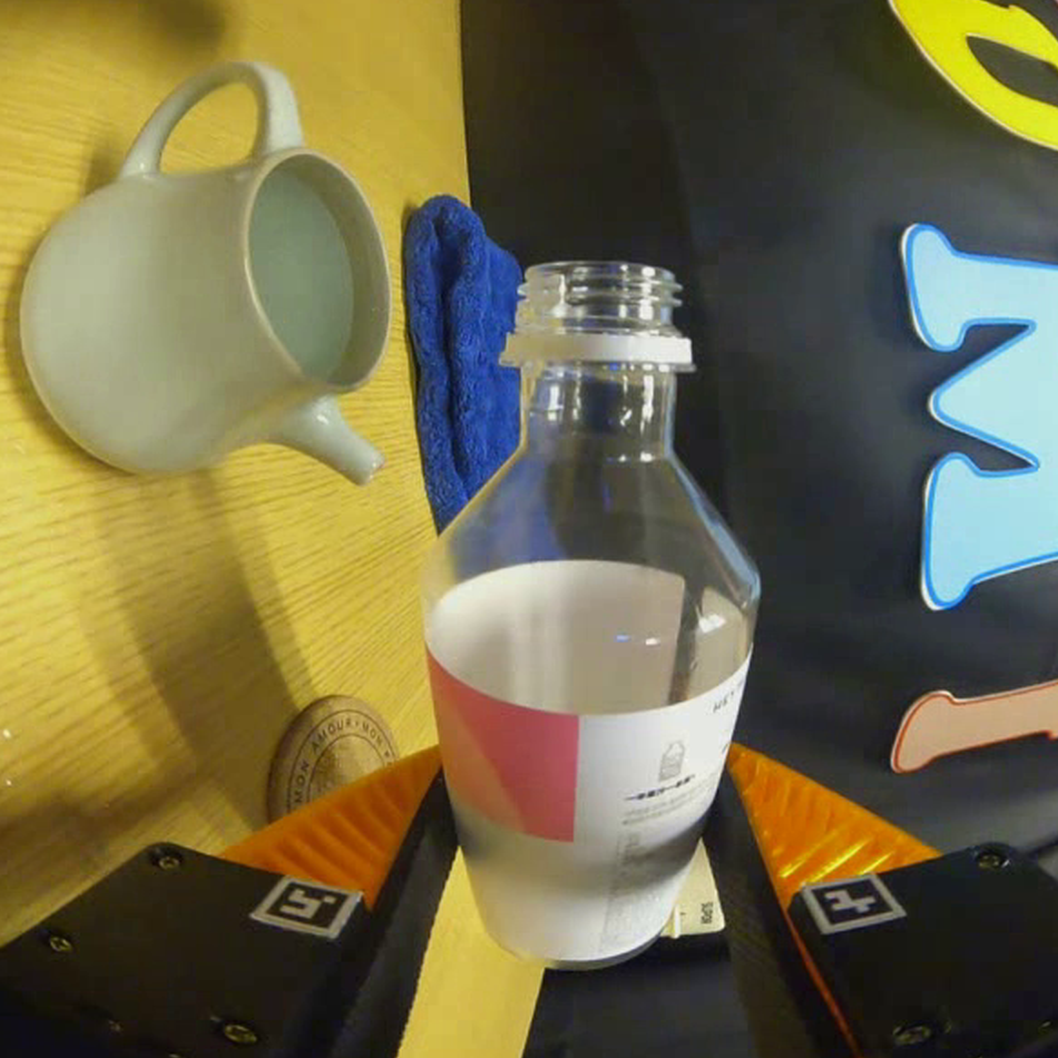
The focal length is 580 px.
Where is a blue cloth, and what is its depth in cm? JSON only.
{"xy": [465, 276], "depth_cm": 28.6}
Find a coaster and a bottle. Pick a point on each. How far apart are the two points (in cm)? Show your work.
Coaster: at (334, 748), depth ≈ 17.4 cm
Bottle: at (585, 579), depth ≈ 7.9 cm
Difference across the image ≈ 12.4 cm
Depth difference = 17.4 - 7.9 = 9.5 cm
Straight-line distance = √(difference across the image² + depth difference²) = √(12.4² + 9.5²) = 15.6 cm
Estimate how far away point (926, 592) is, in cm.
44.5
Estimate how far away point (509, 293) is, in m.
0.38
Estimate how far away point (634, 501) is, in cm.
8.5
